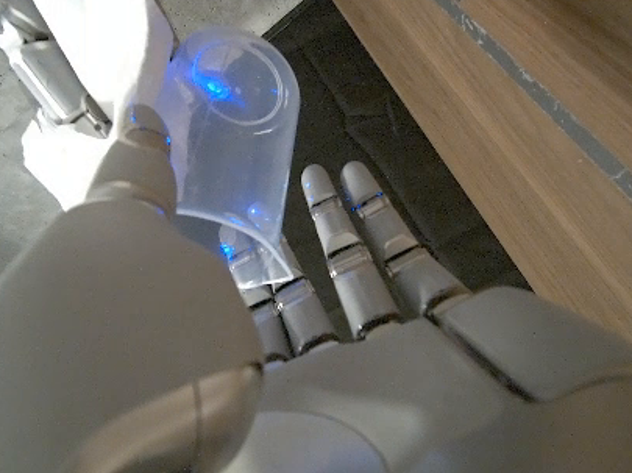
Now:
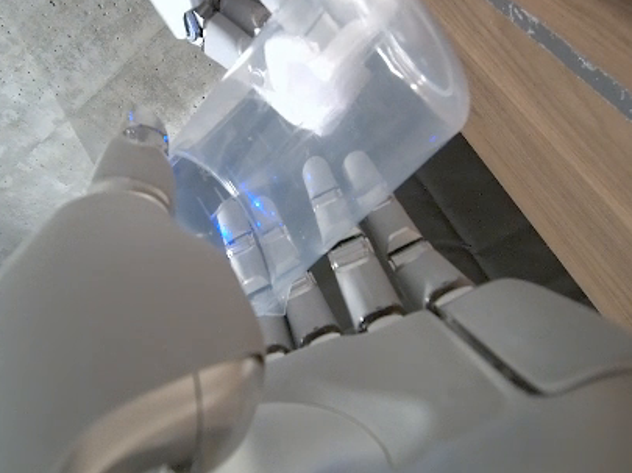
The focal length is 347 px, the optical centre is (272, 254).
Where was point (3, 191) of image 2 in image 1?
out of view
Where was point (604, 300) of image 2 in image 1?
[546, 292]
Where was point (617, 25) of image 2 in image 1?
[549, 42]
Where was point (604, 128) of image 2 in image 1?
[542, 135]
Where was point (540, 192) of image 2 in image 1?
[492, 192]
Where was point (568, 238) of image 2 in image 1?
[516, 234]
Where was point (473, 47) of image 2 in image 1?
[432, 52]
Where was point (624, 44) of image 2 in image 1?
[555, 60]
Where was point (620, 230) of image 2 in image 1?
[556, 228]
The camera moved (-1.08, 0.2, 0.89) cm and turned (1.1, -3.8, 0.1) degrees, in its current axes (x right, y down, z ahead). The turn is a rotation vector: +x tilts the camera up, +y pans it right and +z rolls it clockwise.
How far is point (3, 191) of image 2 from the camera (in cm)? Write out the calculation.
In image 1: out of view, so can't triangulate
Estimated depth ≈ 97.3 cm
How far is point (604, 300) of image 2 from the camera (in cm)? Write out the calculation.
In image 1: (546, 292)
Lens distortion: small
With the camera's turn undone = (546, 292) rotated by (-1.1, 3.8, -0.1) degrees = (586, 301)
Disparity in x = 586 - 604 = -18 px
Pixels from centre = 586 - 272 = 314 px
Depth = (focal length * move right - pixels from centre * move ahead) / disparity = (347 * (-1.08) - 314 * 0.89) / (-18) = (-374.76 - 279.46) / (-18) = -654.22 / (-18) = 36.3 cm
